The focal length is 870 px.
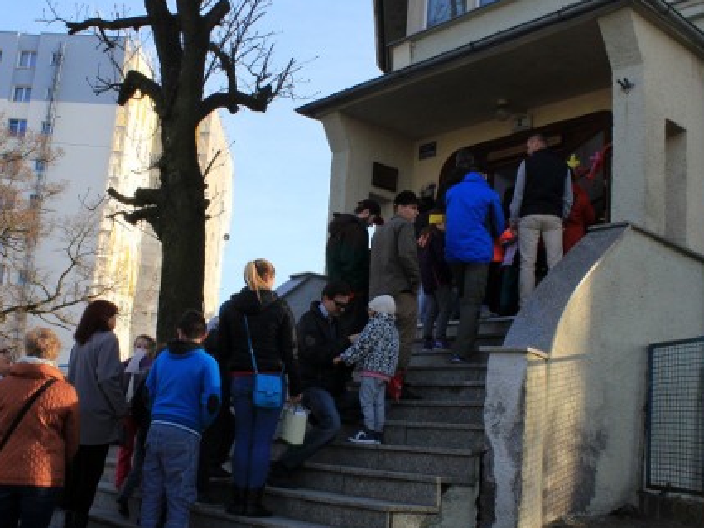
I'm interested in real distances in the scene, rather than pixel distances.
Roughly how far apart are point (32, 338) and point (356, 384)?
11.7 feet

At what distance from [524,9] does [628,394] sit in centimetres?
698

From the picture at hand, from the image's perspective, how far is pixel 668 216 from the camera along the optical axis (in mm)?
9781

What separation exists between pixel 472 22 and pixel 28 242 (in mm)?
22085

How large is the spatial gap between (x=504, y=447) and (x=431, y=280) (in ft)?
9.70

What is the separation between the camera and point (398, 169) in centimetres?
1339

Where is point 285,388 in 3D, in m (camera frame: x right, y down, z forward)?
(-0.49, 0.92, 6.41)

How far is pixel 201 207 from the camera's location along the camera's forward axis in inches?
424

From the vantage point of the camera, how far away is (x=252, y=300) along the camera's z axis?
644cm

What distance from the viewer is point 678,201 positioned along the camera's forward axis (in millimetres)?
9793

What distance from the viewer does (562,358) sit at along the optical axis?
6768mm

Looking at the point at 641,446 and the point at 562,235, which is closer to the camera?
the point at 641,446

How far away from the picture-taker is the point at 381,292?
26.7ft

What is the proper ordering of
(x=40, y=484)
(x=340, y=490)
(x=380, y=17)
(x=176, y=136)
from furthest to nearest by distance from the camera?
(x=380, y=17) → (x=176, y=136) → (x=340, y=490) → (x=40, y=484)

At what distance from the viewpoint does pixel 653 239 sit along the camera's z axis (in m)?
8.24

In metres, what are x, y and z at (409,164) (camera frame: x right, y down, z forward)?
(0.89, -1.53, 13.55)

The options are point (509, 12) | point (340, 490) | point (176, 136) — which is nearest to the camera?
point (340, 490)

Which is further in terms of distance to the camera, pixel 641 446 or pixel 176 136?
pixel 176 136

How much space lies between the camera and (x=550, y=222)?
864cm

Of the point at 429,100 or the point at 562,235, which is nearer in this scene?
the point at 562,235

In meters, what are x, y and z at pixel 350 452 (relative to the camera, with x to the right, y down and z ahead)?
(-0.01, 1.55, 7.08)

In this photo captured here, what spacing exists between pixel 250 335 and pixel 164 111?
5.58m

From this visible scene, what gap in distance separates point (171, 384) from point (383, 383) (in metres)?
1.97
